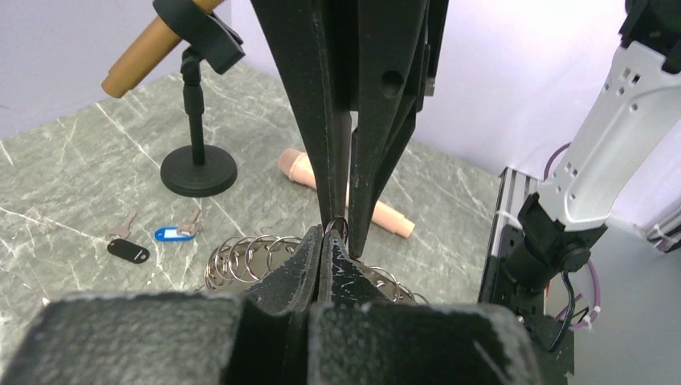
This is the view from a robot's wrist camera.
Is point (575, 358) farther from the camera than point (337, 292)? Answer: Yes.
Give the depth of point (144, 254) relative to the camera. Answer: I'd estimate 41.7 cm.
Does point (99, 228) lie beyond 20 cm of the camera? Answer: Yes.
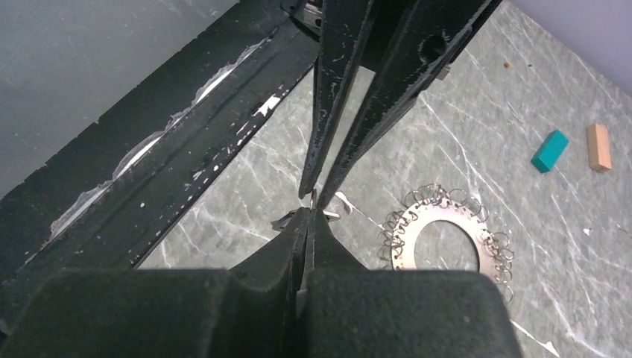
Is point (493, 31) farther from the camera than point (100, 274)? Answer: Yes.
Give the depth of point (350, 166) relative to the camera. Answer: I'd estimate 13.8 cm.
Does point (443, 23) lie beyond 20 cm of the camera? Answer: No.
